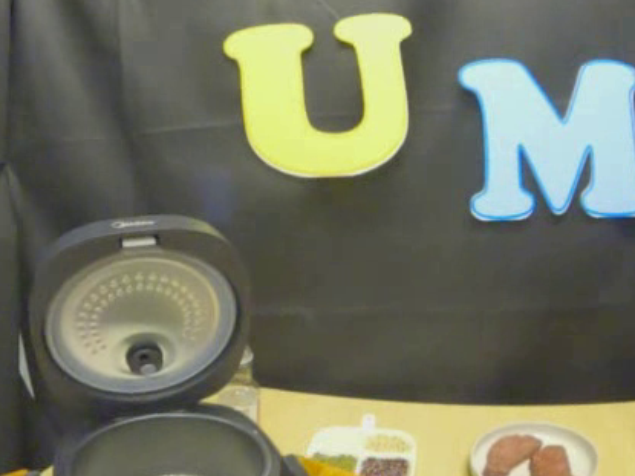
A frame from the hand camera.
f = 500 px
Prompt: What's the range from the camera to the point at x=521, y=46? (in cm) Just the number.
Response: 80.4

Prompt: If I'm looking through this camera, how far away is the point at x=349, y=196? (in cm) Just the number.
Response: 89.0

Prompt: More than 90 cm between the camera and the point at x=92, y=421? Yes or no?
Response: No

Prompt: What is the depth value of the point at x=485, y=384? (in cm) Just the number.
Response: 90.3

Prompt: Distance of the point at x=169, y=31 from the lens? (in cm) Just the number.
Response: 87.5

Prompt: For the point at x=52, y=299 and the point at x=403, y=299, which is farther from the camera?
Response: point at x=403, y=299

